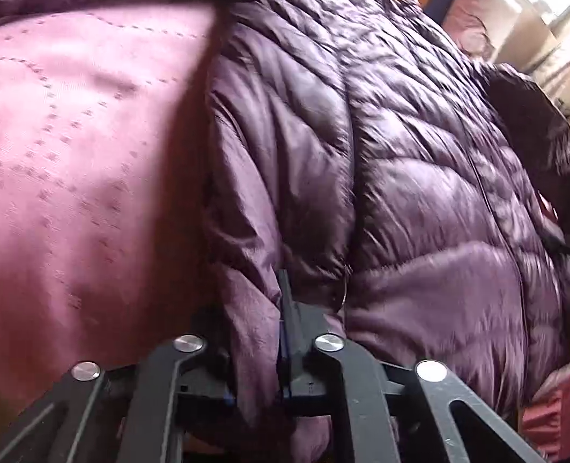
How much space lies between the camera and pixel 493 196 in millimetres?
235

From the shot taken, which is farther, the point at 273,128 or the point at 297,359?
the point at 273,128

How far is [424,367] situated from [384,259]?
0.08 m

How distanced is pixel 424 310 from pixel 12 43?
0.862 ft

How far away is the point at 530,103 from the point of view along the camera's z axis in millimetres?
357

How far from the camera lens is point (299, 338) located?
0.09 meters

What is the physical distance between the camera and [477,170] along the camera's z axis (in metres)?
0.24

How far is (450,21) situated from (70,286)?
1298 millimetres

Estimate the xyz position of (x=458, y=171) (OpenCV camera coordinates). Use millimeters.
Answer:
(131, -41, 221)

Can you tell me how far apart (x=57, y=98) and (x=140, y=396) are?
131 millimetres

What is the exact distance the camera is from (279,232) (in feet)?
0.43

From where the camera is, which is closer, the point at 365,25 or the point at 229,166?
the point at 229,166

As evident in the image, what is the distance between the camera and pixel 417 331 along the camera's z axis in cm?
14.2

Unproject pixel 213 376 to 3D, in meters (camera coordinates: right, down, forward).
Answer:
(-0.017, 0.037, 0.075)

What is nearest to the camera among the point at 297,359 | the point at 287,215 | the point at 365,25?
the point at 297,359

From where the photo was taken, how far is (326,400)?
0.07 metres

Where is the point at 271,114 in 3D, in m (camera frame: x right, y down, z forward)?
(-0.006, -0.055, 0.149)

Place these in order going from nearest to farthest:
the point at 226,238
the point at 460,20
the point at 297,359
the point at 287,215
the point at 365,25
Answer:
1. the point at 297,359
2. the point at 226,238
3. the point at 287,215
4. the point at 365,25
5. the point at 460,20

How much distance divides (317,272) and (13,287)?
0.12 meters

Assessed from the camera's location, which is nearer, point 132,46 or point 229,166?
point 229,166

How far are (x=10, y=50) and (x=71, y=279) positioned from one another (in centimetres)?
13.6

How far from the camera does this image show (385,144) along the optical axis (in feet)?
0.60

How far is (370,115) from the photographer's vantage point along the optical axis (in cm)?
19.0
